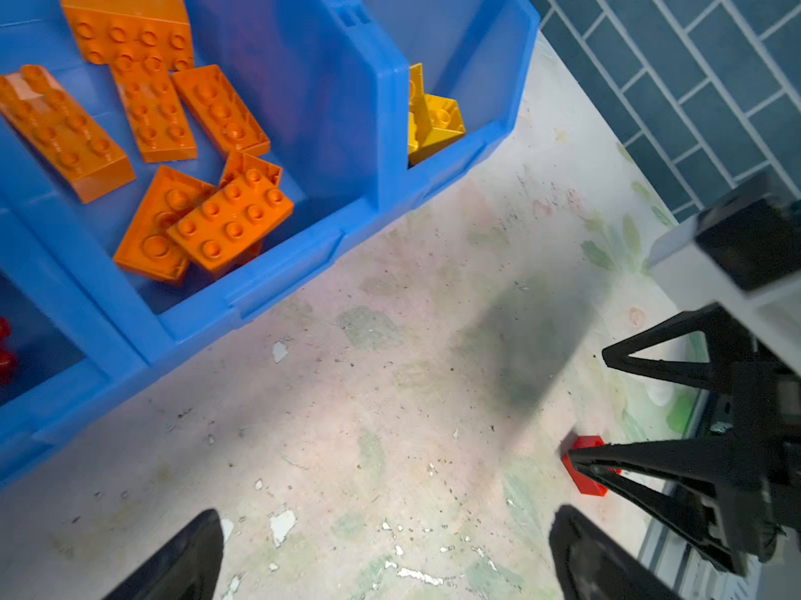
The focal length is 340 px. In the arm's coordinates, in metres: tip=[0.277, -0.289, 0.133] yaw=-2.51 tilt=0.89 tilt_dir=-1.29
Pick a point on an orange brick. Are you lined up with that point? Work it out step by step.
Orange brick: pixel (32, 101)
Going straight down, the gripper lands at: (307, 480)
Gap right in the picture ≈ -0.163 m
Gap up in the picture ≈ 0.180 m
Picture right, in the arm's axes = (cos(yaw), sin(yaw)) = (cos(-2.51), sin(-2.51)) = (-0.807, -0.590)
Picture up, in the arm's axes = (-sin(yaw), cos(yaw)) = (0.590, -0.807)
Move = gap right × picture right + gap up × picture up = -0.163 × (-0.807, -0.590) + 0.180 × (0.590, -0.807) = (0.238, -0.049) m
Target = tip + move = (0.277, -0.289) + (0.238, -0.049) = (0.515, -0.338) m
Length of the move = √(0.238² + (-0.049)²) = 0.243 m
Lined up (within 0.02 m)? 0.243 ≥ 0.02, so no
